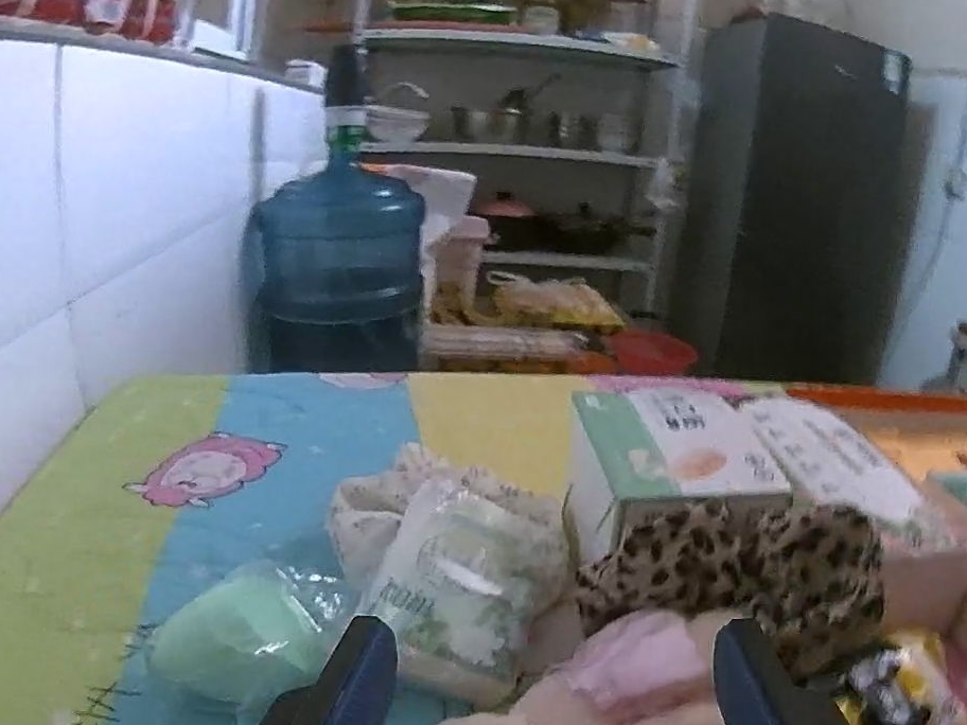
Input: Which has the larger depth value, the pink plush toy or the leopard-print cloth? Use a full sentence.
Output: Of the pink plush toy and the leopard-print cloth, the more remote from the camera is the leopard-print cloth.
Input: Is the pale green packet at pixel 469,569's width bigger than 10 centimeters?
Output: nope
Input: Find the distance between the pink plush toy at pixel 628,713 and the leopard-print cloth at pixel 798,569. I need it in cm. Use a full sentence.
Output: From the pink plush toy at pixel 628,713 to the leopard-print cloth at pixel 798,569 it is 7 centimeters.
